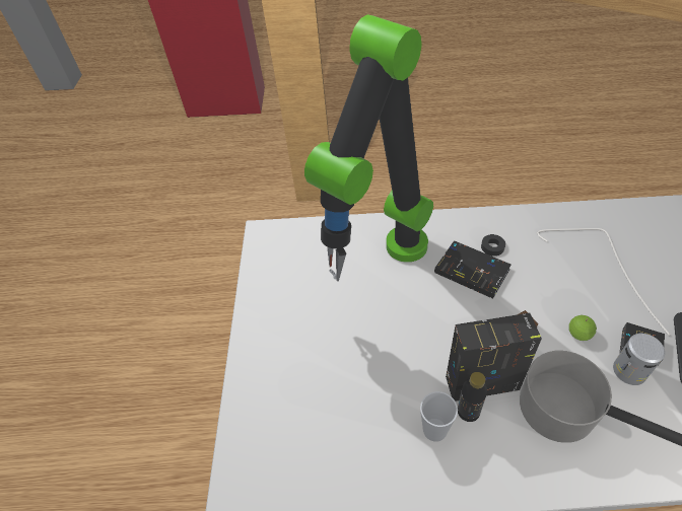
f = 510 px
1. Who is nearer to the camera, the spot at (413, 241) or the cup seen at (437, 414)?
It's the cup seen at (437, 414).
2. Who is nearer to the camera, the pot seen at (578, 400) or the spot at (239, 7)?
It's the pot seen at (578, 400).
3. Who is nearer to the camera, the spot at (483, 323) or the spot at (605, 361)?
It's the spot at (483, 323).
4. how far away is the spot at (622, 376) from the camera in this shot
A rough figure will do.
The camera is 112 centimeters from the spot at (622, 376).
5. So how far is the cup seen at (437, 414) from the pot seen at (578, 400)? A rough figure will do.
I'd say 32 centimeters.
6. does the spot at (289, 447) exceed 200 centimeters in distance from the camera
No.
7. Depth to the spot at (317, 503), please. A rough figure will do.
The spot at (317, 503) sits about 101 centimeters away.
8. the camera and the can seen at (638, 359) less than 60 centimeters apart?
No.
